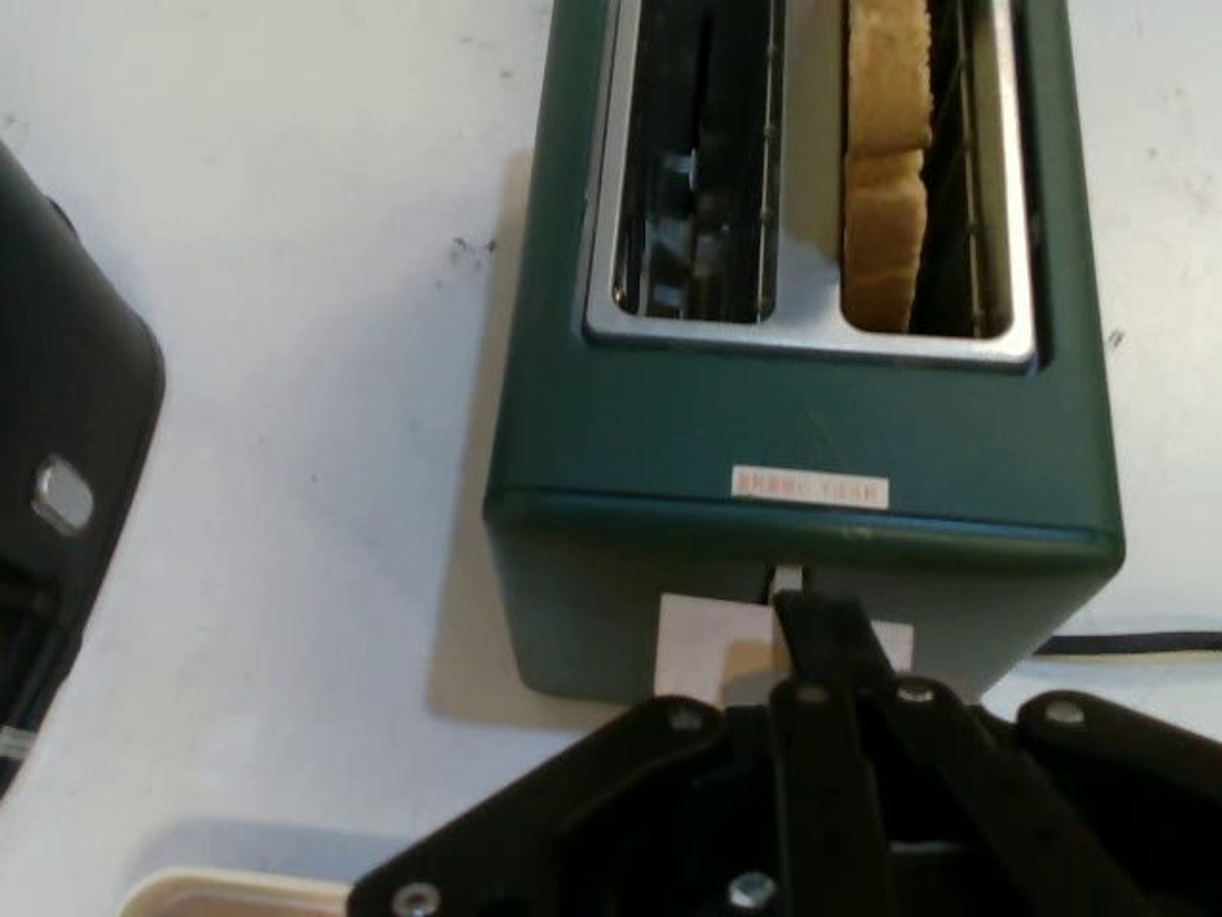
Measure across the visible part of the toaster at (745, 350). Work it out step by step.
Actual span ≈ 12.1 cm
Endpoints: (510, 350), (1102, 350)
Span in pixels = 1102 - 510 = 592 px
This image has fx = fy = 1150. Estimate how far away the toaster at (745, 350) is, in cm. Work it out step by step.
Depth = focal length × actual span / span in pixels = 1150 × 12.1 / 592 = 23.5 cm
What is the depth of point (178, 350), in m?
0.413
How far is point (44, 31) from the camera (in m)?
0.475
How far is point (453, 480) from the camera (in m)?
0.391
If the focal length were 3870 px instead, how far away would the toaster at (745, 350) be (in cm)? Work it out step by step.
Depth = focal length × actual span / span in pixels = 3870 × 12.1 / 592 = 79.1 cm
